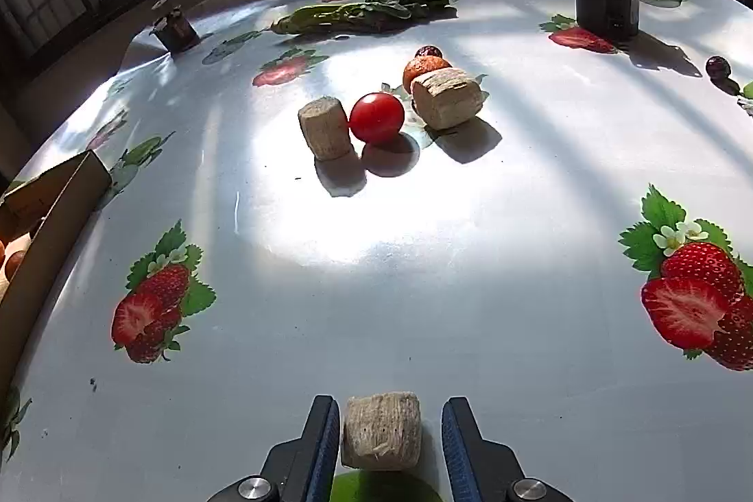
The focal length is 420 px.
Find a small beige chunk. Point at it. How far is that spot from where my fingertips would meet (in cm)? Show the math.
Where the fingertips would meet: at (390, 414), depth ≈ 12.9 cm
Small beige chunk: at (383, 426), depth ≈ 11.3 cm
Forward = object depth - fingertip depth = 11.3 - 12.9 = -1.6 cm
Right of the fingertips ≈ -0.2 cm
Down from the fingertips ≈ -0.1 cm
Straight-line distance = sqrt(forward^2 + right^2 + down^2) = sqrt((-1.6)^2 + (-0.2)^2 + (-0.1)^2) = 1.6 cm
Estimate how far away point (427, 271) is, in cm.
17.3
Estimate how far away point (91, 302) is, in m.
0.224
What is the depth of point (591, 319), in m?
0.143
